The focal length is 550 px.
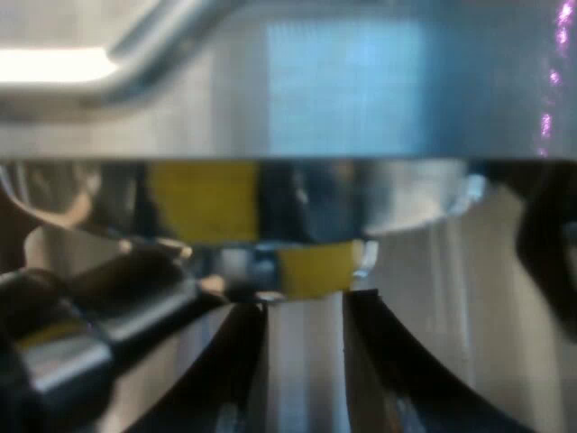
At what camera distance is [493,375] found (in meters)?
0.205

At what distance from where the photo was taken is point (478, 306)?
19.8cm

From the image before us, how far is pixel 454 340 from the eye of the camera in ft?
0.662

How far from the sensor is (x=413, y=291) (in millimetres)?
196

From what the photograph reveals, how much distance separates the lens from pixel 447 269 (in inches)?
7.68

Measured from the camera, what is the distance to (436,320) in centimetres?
19.9

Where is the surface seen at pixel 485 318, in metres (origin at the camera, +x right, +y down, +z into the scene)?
(0.068, 0.033, 0.199)

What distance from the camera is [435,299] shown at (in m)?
0.197

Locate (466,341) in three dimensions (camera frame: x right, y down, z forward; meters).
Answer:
(0.062, 0.042, 0.202)

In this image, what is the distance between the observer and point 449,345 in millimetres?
202

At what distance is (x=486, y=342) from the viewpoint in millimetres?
202
